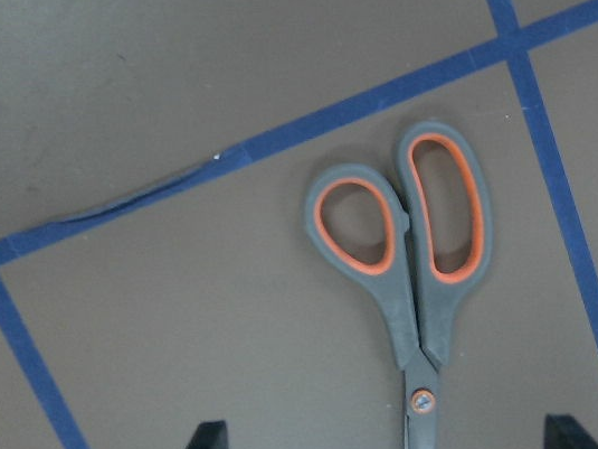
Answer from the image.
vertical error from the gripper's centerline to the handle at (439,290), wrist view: 30 mm up
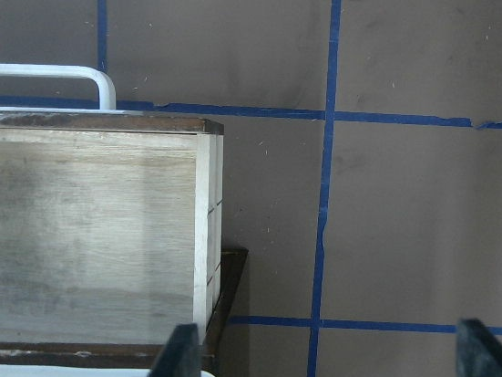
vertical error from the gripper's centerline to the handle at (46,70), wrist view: 118 mm up
